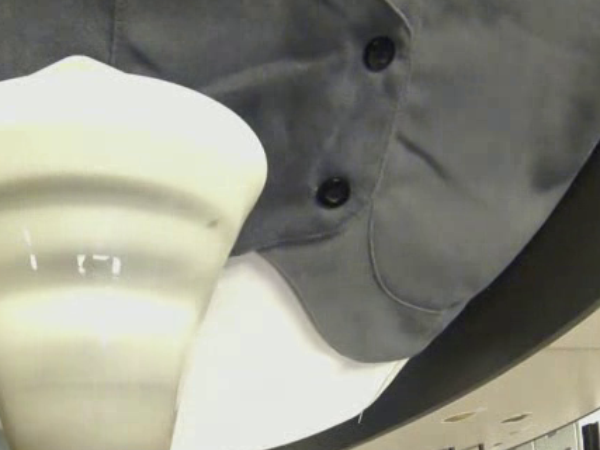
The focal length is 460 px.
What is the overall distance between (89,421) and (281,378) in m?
0.235

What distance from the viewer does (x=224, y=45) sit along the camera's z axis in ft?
0.500

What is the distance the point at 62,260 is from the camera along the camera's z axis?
3.87 inches

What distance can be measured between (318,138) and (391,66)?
50mm

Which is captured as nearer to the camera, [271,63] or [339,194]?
[271,63]

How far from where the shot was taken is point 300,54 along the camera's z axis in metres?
0.162

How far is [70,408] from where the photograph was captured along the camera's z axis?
0.301 ft

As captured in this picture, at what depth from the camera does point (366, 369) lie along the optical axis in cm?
33.5

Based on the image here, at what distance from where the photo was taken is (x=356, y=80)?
0.585ft

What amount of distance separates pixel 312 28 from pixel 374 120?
0.056m

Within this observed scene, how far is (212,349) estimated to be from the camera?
0.892 ft

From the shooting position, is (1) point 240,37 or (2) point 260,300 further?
(2) point 260,300

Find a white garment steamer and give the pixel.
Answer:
(79, 263)

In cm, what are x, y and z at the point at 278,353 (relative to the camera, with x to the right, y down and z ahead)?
(-1.1, 9.5, 29.3)

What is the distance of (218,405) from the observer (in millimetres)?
319

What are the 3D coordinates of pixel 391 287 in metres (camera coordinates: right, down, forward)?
(0.057, 0.040, 0.275)

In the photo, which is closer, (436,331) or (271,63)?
(271,63)

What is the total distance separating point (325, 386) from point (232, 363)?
89 mm

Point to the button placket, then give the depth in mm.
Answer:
(371,52), 172 mm

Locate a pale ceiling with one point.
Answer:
(589, 362)
